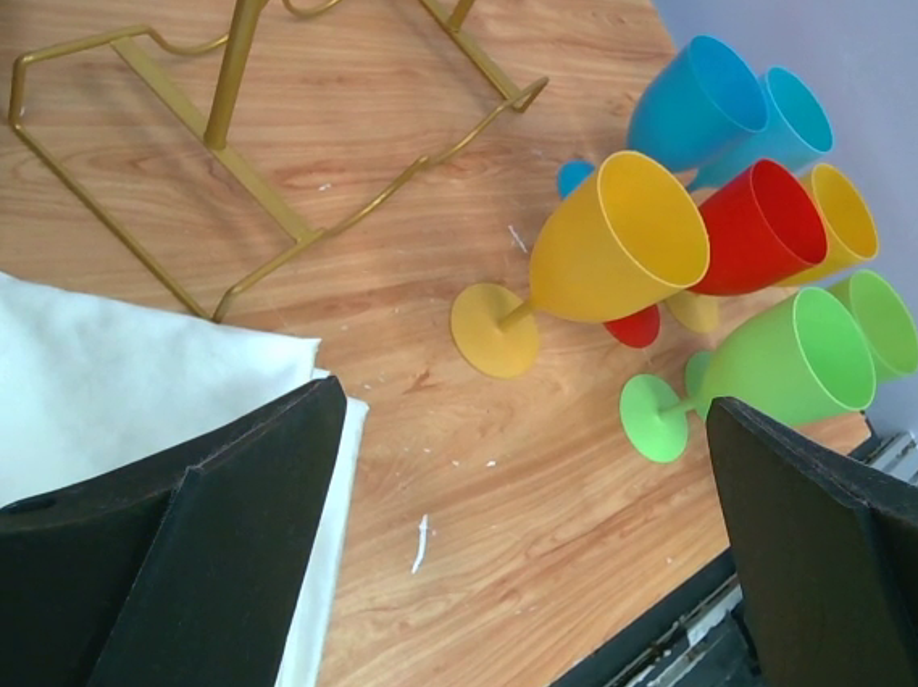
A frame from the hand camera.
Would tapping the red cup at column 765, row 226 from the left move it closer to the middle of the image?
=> no
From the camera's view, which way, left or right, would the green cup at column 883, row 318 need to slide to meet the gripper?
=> left
